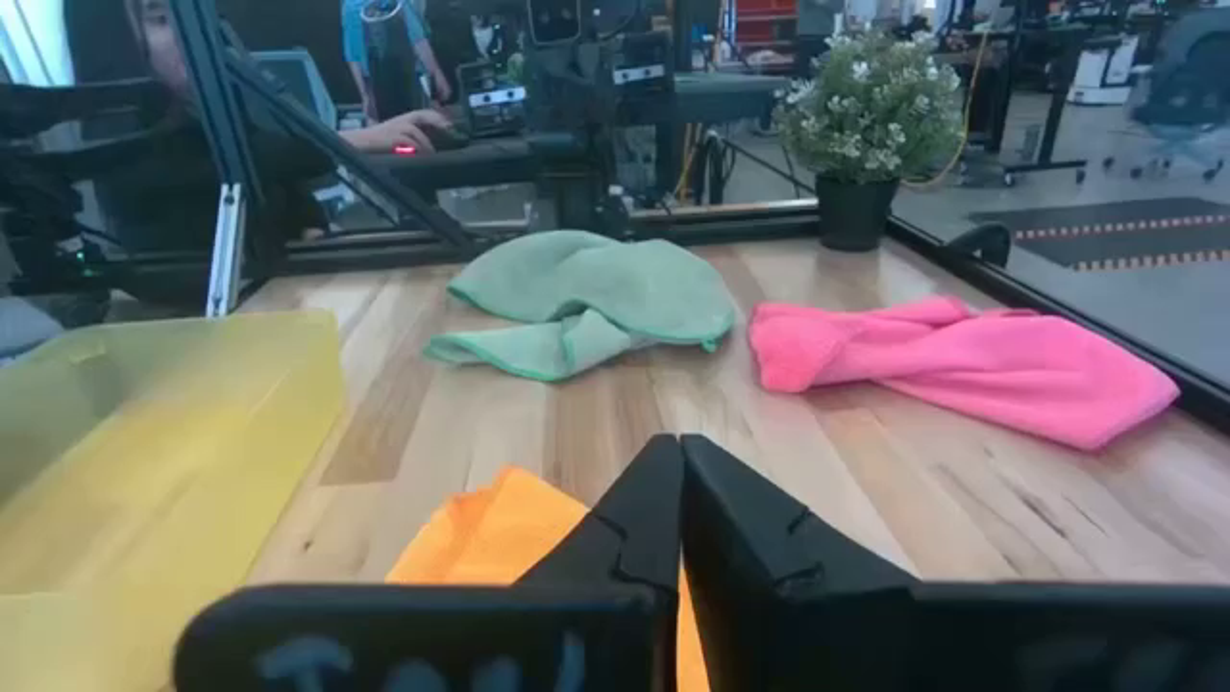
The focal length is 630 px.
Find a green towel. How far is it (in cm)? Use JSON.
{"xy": [612, 296], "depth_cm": 53.1}
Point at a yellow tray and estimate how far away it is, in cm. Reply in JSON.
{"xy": [168, 416], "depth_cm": 44.3}
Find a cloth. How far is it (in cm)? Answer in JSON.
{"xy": [496, 527], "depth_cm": 30.6}
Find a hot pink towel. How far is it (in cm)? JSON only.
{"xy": [1009, 366], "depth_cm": 41.3}
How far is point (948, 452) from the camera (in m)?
0.363
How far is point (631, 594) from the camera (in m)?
0.035
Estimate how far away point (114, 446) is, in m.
0.410
